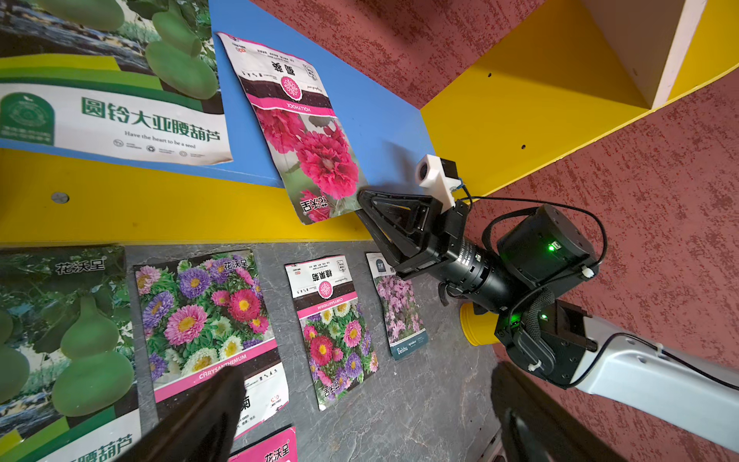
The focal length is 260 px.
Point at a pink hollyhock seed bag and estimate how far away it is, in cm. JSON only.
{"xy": [309, 145], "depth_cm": 24.6}
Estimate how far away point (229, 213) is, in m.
0.31
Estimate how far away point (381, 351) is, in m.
0.41
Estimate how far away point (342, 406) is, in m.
0.33
